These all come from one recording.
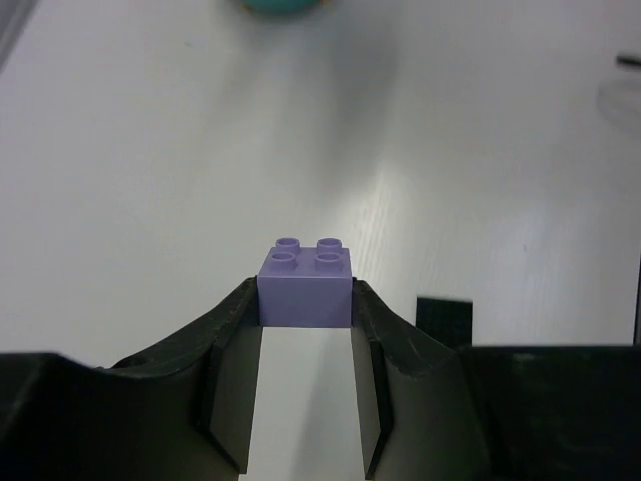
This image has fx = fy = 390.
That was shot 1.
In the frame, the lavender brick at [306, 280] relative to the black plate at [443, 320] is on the left.
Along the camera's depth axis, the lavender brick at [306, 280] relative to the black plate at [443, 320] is closer.
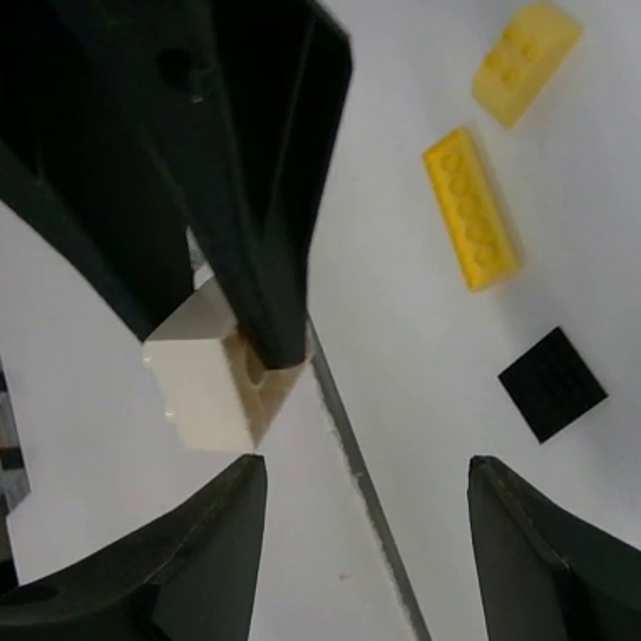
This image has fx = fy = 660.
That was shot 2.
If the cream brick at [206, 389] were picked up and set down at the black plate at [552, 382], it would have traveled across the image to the right.
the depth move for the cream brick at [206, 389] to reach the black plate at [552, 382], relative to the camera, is farther
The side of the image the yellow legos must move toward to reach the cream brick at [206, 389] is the left.
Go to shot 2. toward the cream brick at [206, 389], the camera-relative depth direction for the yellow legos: closer
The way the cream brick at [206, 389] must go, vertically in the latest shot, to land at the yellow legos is up.
